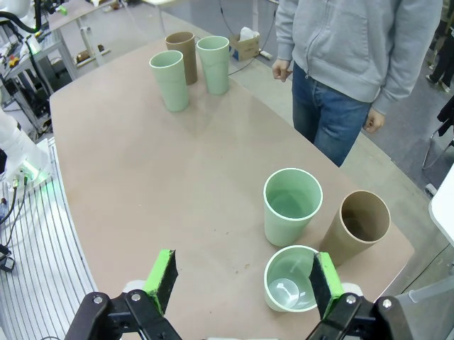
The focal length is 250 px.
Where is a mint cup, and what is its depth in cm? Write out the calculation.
Location: (211, 47)
Edge pixels: (202, 66), (228, 64)
Size in pixels = sqrt((228 - 202)^2 + (66 - 64)^2) = 26 px
Real size ≈ 7.2 cm
Depth = focal length * real size / size in pixels = 250 * 7.2 / 26 = 69.2 cm
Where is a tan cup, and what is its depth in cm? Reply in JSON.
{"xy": [362, 221], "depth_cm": 39.3}
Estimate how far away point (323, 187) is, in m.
0.548
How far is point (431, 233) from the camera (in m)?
1.321
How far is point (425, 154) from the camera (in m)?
1.687
